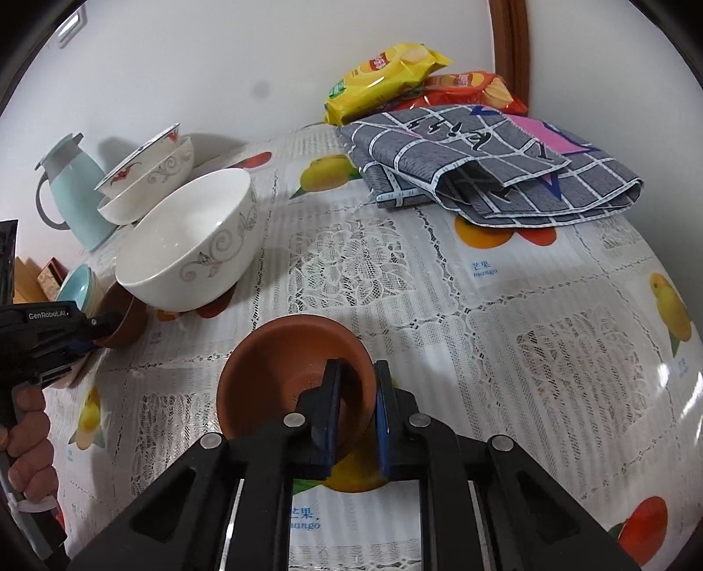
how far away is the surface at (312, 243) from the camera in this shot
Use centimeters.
19.2
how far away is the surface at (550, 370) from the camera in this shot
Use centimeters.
10.9
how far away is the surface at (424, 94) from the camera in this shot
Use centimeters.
27.3
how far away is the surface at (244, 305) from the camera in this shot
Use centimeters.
17.0
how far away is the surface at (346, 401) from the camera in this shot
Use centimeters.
11.0
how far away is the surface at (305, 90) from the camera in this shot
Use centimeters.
35.8
